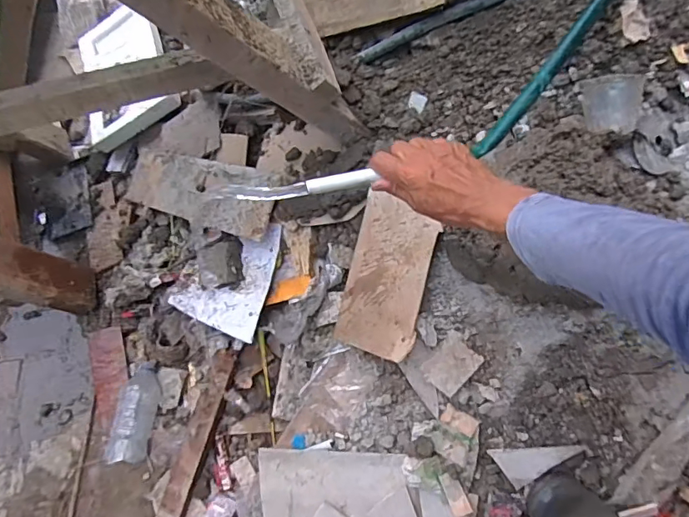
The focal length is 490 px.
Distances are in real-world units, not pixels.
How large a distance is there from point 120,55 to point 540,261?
1315mm

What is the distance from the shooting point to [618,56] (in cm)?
73.3

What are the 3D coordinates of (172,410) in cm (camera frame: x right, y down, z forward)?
(-38.8, 34.3, 111.1)

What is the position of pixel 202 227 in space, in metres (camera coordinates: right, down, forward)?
(-0.323, -0.071, 1.115)

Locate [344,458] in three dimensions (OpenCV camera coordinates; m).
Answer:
(-0.001, 0.374, 0.921)

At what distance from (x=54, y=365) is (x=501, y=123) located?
1138 mm

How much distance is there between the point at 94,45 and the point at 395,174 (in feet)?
4.124

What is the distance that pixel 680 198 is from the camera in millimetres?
725

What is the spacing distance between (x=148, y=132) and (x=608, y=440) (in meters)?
1.235

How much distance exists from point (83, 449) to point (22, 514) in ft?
0.535

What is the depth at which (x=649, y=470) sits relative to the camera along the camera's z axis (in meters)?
0.831

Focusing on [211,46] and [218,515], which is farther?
[218,515]

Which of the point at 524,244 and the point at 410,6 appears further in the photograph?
the point at 410,6

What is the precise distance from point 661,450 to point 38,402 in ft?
4.200

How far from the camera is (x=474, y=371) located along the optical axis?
2.723ft

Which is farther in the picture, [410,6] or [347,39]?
[347,39]

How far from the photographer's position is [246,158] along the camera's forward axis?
1043 mm

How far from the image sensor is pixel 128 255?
1.232 metres

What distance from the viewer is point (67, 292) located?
1.146 metres

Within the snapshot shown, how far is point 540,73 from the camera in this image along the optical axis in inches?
22.77

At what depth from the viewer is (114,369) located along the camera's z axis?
3.810ft

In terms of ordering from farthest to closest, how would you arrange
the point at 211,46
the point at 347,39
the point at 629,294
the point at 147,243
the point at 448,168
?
the point at 147,243
the point at 347,39
the point at 211,46
the point at 448,168
the point at 629,294

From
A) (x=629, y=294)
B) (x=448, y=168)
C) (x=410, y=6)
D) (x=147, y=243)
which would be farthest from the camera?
(x=147, y=243)
